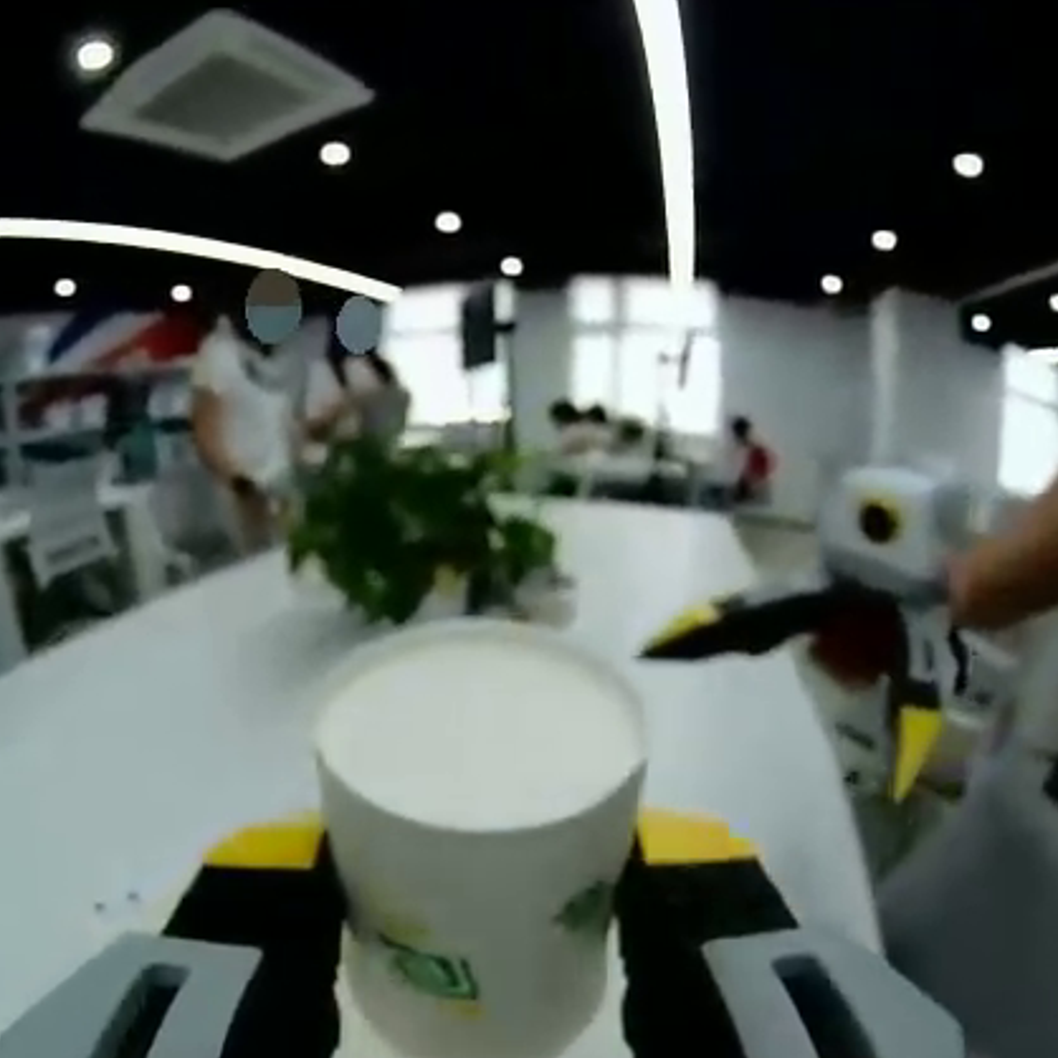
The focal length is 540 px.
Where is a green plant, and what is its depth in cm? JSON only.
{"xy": [396, 525], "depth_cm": 64.7}
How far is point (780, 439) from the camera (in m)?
4.780
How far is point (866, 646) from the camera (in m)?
0.253
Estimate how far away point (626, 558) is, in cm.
125.6
